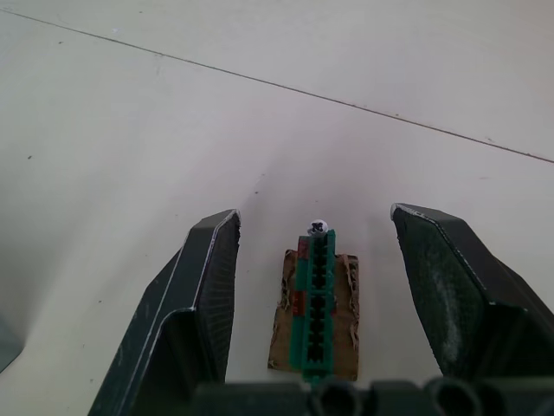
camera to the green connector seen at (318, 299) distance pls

about 9.2 cm

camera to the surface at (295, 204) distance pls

about 12.1 cm

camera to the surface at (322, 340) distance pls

about 8.8 cm

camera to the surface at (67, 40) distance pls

about 21.1 cm

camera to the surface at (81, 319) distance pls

about 10.6 cm

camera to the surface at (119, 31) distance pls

about 21.0 cm

